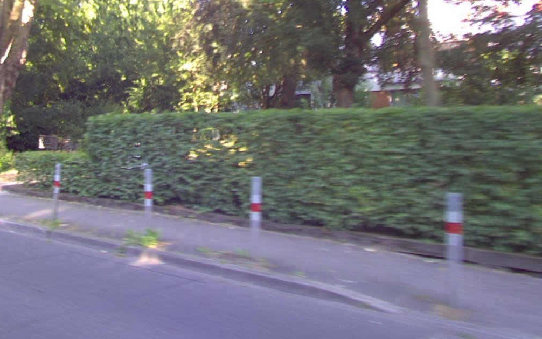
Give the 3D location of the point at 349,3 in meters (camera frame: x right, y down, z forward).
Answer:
(2.09, -4.33, 14.77)

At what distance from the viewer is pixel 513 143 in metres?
6.50

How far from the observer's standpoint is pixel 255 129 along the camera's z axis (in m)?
8.30

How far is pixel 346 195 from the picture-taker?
8075mm

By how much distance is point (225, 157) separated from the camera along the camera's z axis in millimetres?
8531

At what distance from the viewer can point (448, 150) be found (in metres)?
6.91

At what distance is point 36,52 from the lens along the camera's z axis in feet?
61.5

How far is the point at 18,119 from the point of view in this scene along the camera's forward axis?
17591mm

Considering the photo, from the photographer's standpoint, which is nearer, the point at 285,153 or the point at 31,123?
the point at 285,153

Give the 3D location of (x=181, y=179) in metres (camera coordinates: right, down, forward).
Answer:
(-1.53, 0.17, 9.11)

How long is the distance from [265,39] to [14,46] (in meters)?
8.24

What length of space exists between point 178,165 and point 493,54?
9.98 m

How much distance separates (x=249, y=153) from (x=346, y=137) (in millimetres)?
1568

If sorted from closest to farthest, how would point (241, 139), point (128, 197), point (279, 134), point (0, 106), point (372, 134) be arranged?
1. point (372, 134)
2. point (279, 134)
3. point (241, 139)
4. point (128, 197)
5. point (0, 106)

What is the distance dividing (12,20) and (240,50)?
7521 mm

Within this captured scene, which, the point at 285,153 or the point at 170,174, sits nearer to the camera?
the point at 285,153

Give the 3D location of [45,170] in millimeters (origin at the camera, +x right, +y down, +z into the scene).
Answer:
(-4927, 48, 11198)

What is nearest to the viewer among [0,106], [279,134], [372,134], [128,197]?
[372,134]

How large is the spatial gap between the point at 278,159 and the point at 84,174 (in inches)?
174

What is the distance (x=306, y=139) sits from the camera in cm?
779

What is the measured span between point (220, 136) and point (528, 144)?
4.18 meters

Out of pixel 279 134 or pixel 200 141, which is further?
pixel 200 141

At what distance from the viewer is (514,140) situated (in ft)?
21.5
